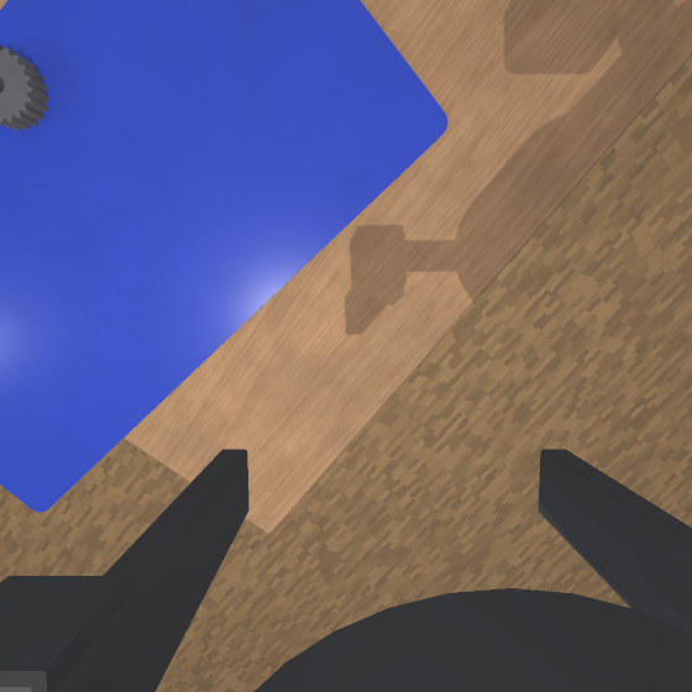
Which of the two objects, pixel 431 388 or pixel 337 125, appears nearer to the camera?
pixel 337 125

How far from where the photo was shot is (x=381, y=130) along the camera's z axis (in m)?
0.280

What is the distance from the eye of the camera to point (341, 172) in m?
0.287

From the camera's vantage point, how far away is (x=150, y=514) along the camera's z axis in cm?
110.5

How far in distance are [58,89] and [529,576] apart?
1512 millimetres

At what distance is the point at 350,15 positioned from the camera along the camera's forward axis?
26.4 cm

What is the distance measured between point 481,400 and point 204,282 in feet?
2.978

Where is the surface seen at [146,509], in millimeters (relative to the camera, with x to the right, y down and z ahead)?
(-598, 491, 1101)

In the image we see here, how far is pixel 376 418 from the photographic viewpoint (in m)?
1.043

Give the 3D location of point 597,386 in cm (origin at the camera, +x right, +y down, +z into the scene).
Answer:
(70.3, 11.2, 102.8)

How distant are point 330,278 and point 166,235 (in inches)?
5.37

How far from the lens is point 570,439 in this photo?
41.85 inches

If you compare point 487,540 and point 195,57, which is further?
point 487,540

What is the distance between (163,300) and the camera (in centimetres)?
30.7

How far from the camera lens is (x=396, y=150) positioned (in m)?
0.283

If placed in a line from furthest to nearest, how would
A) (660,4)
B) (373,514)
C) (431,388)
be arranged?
(373,514), (431,388), (660,4)

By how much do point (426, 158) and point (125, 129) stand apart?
0.231 meters
